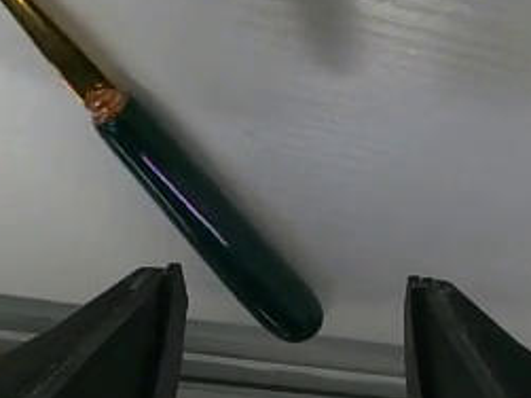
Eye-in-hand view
<question>Is the green handle seen at (271, 291)'s width under 3 cm? Yes or no?</question>
<answer>Yes</answer>
<question>What is the depth value of the green handle seen at (271, 291), in centimetres?</question>
<answer>20 cm</answer>
